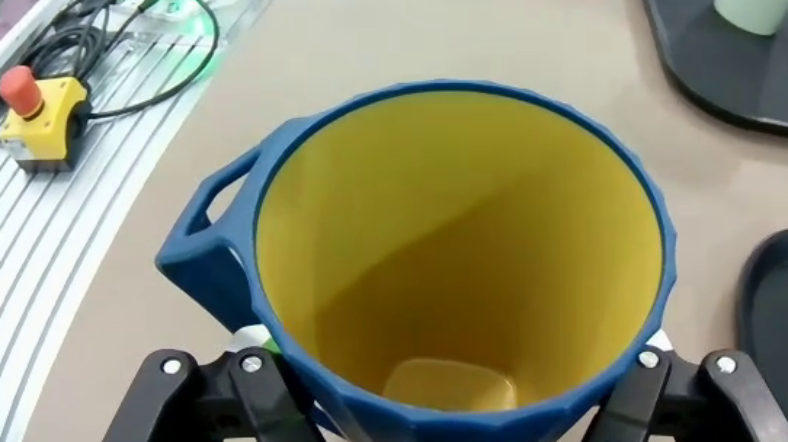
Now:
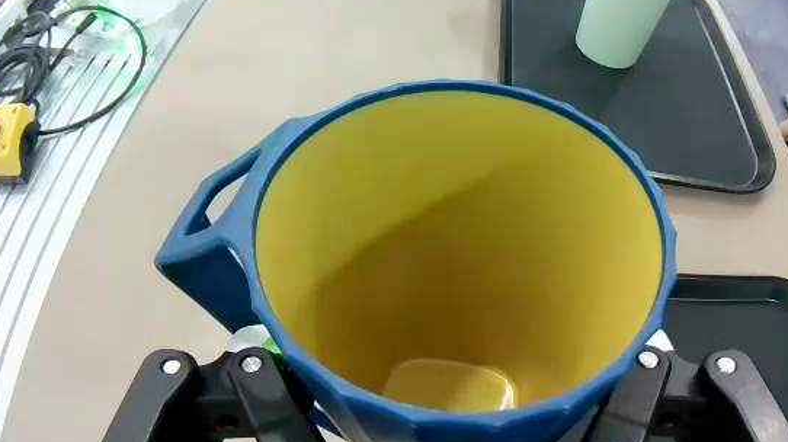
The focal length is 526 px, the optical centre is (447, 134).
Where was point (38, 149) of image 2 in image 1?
[88, 133]
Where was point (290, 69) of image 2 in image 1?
[411, 22]
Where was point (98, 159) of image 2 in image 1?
[160, 143]
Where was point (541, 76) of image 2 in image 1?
[690, 37]
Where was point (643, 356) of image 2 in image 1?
on the gripper
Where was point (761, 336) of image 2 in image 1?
out of view
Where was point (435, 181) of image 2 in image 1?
moved
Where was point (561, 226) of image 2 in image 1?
moved
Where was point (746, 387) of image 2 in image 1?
on the gripper
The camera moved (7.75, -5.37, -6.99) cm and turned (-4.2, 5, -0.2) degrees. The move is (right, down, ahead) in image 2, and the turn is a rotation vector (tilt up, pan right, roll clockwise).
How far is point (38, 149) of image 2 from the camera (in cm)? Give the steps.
Match in image 1: (88, 133)
Lens distortion: too large to triangulate
Depth by eye ≈ 50.4 cm
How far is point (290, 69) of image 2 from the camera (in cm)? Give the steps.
Match in image 1: (411, 22)
Lens distortion: small
With the camera's turn undone = (411, 22) rotated by (4.2, -5, 0.2) degrees = (364, -21)
Disparity in y = -21 − 69 = -90 px
Pixels from centre = -21 − 134 = -155 px
Depth = (focal length × move down − pixels from centre × move ahead) ÷ disparity = (526 × (-5.37) − (-155) × (-6.99)) ÷ (-90) = (-2824.62 − 1083.45) ÷ (-90) = -3908.07 ÷ (-90) = 43.4 cm
